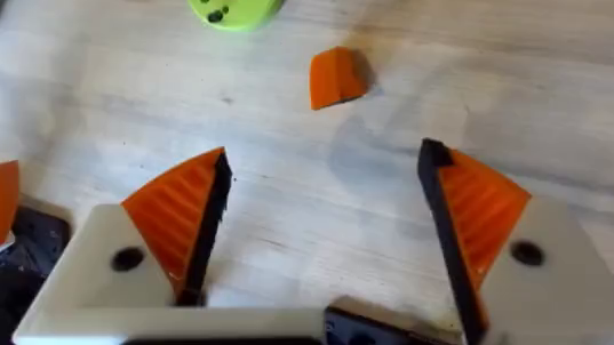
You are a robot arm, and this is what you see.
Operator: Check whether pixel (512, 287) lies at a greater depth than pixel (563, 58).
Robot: No
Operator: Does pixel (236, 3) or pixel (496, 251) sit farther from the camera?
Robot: Pixel (236, 3)
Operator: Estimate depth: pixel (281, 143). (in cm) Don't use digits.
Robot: Thirty-seven centimetres
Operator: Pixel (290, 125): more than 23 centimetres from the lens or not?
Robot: Yes
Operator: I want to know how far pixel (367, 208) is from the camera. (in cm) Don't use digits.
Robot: Thirty-six centimetres
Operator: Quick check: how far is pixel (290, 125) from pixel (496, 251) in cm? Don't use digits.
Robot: Twenty-six centimetres
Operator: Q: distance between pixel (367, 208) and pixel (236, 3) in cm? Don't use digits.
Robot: Twenty-one centimetres
